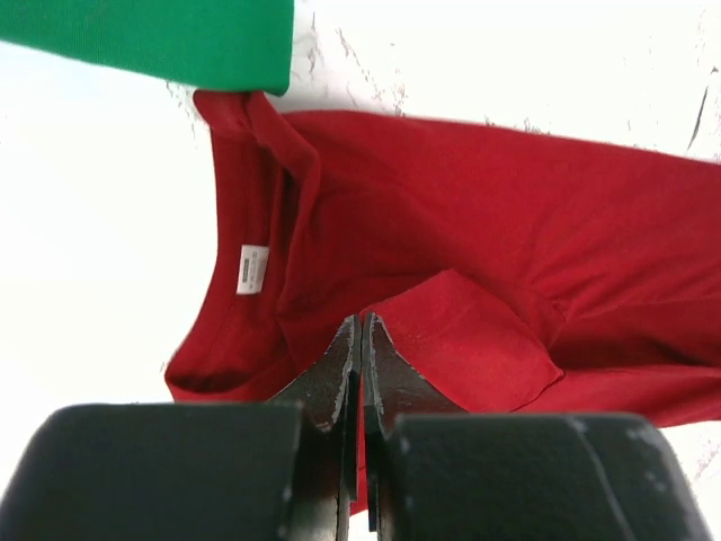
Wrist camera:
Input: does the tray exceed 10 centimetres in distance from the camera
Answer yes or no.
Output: I can't tell, because I don't see any tray.
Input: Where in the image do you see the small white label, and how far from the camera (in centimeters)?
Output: (x=254, y=269), 24.1 centimetres
